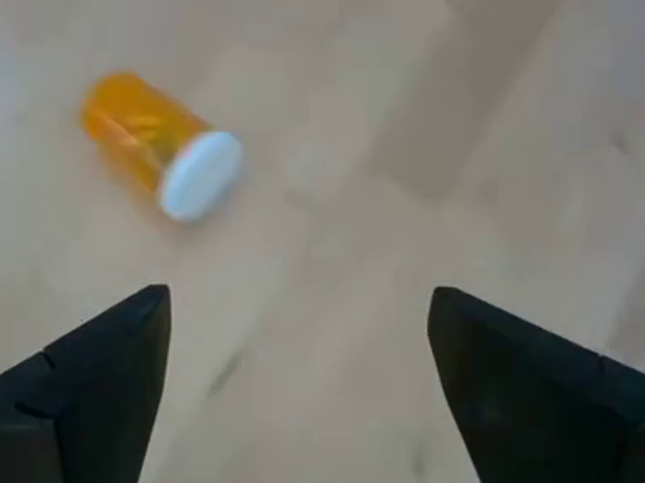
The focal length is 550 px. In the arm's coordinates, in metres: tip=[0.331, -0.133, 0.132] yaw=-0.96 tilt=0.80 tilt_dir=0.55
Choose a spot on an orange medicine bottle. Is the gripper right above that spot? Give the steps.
Orange medicine bottle: pixel (157, 139)
Spot straight below the gripper: (253, 408)
Gap right in the picture ≈ -0.045 m
Gap up in the picture ≈ 0.107 m
Picture right, in the arm's axes = (cos(yaw), sin(yaw)) = (cos(-0.96), sin(-0.96)) = (0.574, -0.819)
Picture up, in the arm's axes = (-sin(yaw), cos(yaw)) = (0.819, 0.574)
Move = gap right * picture right + gap up * picture up = -0.045 * (0.574, -0.819) + 0.107 * (0.819, 0.574) = (0.062, 0.098) m
Target = tip + move = (0.331, -0.133) + (0.062, 0.098) = (0.393, -0.035) m
Distance to move = sqrt(0.062^2 + 0.098^2) = 0.116 m
Lined up (within 0.02 m)? 0.116 >= 0.02, so no
